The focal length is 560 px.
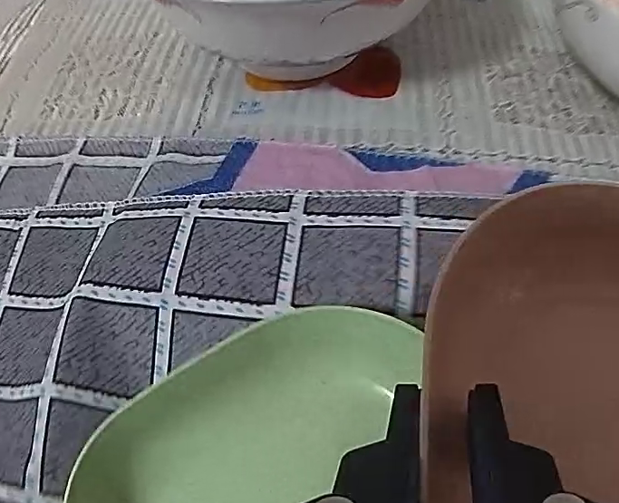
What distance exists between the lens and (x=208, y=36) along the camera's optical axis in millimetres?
228

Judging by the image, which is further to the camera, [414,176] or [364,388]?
[414,176]

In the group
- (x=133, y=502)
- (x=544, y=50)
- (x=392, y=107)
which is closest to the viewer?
(x=133, y=502)

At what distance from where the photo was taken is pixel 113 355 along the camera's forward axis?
0.190 metres

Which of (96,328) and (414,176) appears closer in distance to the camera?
(96,328)

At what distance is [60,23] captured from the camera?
0.330 metres

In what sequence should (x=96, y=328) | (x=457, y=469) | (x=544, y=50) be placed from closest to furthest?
(x=457, y=469)
(x=96, y=328)
(x=544, y=50)

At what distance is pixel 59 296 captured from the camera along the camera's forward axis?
21.1 centimetres

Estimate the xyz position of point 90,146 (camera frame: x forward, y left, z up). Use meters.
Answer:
(0.258, 0.110, 0.051)

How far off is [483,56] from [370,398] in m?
0.210

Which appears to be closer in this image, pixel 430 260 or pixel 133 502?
pixel 133 502

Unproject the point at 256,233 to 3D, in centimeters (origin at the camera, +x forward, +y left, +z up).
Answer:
(21.1, 2.0, 0.7)

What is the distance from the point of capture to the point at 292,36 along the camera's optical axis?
8.60 inches

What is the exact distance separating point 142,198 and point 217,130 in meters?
0.055

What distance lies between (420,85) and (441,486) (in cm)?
21.7

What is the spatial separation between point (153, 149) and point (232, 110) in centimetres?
4.5

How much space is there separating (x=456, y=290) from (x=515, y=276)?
22 mm

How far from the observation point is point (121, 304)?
199 millimetres

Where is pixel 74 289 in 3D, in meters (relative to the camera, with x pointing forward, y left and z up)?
(0.204, 0.093, -0.014)

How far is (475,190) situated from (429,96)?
7.8 centimetres

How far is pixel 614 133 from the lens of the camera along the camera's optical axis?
255 millimetres

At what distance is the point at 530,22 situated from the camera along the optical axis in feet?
1.026

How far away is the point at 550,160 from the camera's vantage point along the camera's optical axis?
0.247 meters
